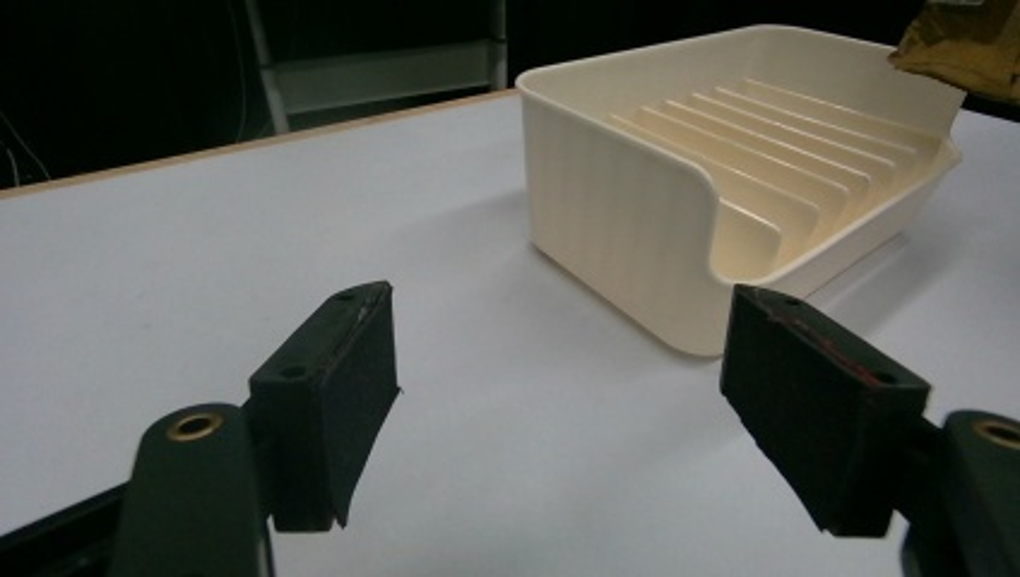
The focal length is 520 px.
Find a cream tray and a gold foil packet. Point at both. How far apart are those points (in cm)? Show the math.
Cream tray: at (614, 205), depth ≈ 22.4 cm
Gold foil packet: at (958, 49), depth ≈ 24.1 cm
Gap across the image ≈ 18.0 cm
Depth gap = 24.1 - 22.4 = 1.7 cm
Distance = √(gap across the image² + depth gap²) = √(18.0² + 1.7²) = 18.1 cm
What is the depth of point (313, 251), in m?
0.30
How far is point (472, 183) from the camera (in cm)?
36.2
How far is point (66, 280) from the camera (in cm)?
27.0
